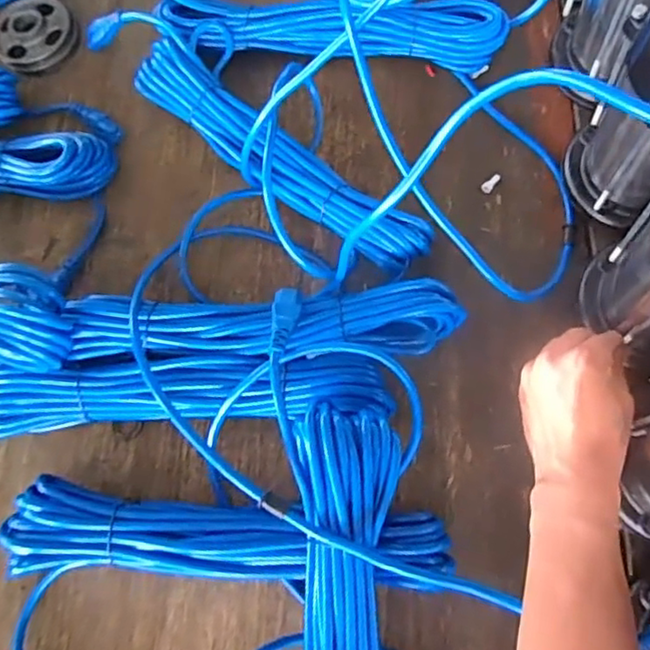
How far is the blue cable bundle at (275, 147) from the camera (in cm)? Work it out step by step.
Endpoints: (144, 59), (417, 259)
Real size ≈ 31.8 cm
Apparent size = √((417 − 144)² + (259 − 59)²) = 338 px
Focal length ≈ 620 px
Depth = focal length × real size / apparent size = 620 × 31.8 / 338 = 58.3 cm
